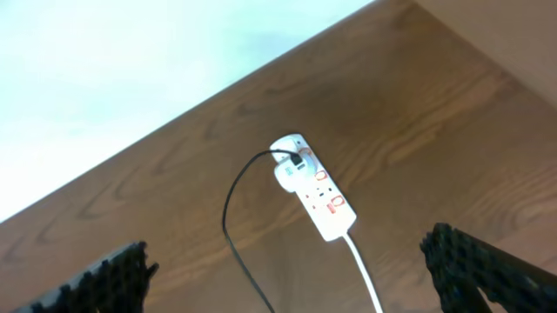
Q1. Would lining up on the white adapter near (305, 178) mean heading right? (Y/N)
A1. Y

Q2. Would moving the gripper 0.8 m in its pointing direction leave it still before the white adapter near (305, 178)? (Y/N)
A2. N

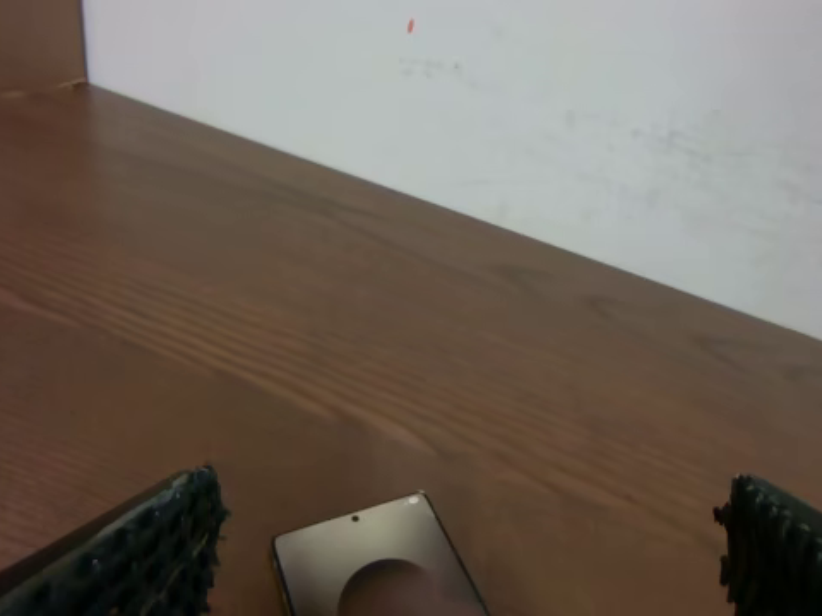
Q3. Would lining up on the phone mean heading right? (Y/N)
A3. N

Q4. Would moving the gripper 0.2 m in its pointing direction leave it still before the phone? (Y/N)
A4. N

